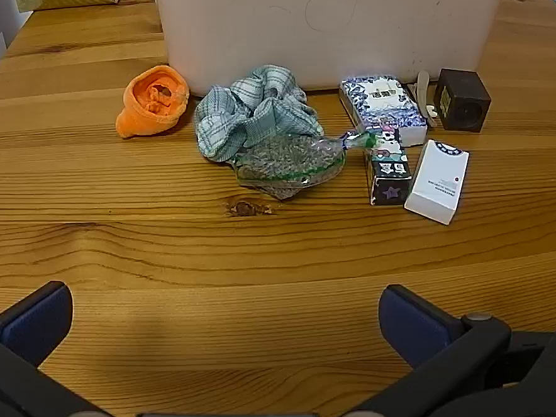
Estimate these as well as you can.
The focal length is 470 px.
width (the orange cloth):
5.8 cm
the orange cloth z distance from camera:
34.9 cm
